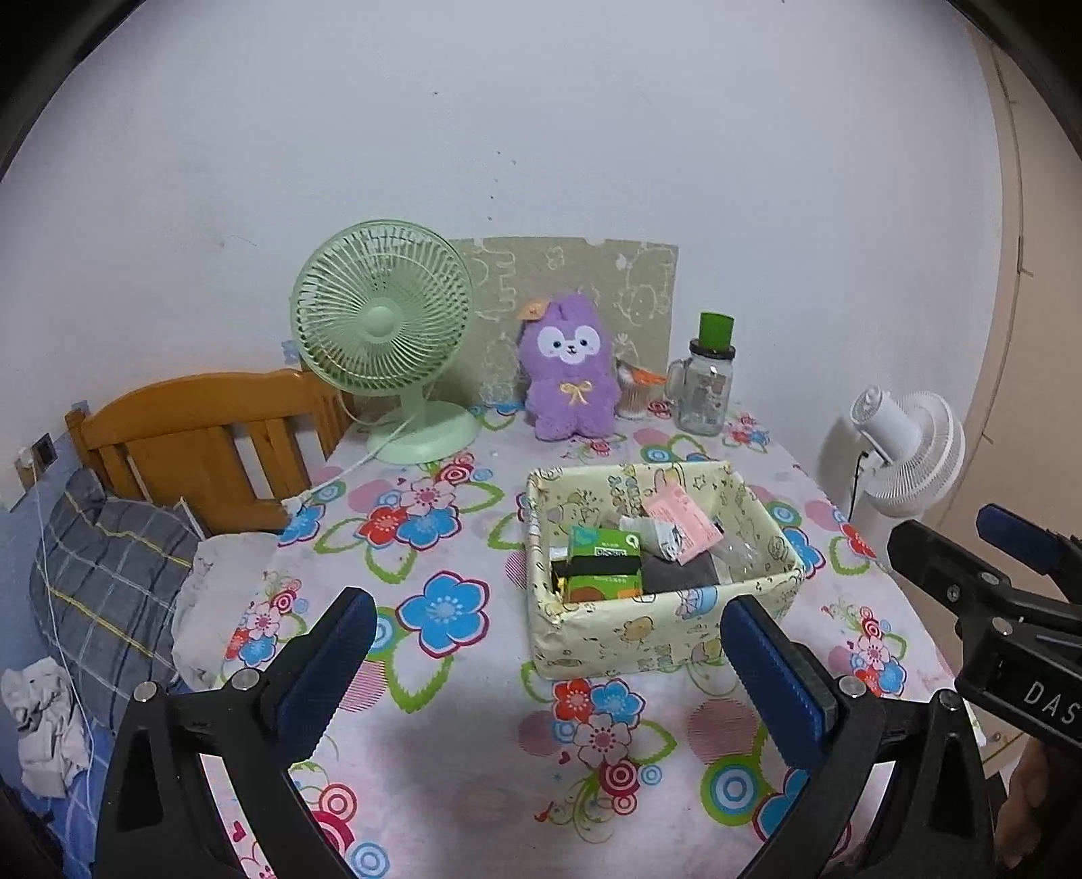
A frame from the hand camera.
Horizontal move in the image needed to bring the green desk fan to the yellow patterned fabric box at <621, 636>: right.
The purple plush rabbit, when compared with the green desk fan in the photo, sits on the right.
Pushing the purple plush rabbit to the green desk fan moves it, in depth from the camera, closer
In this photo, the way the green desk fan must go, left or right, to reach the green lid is right.
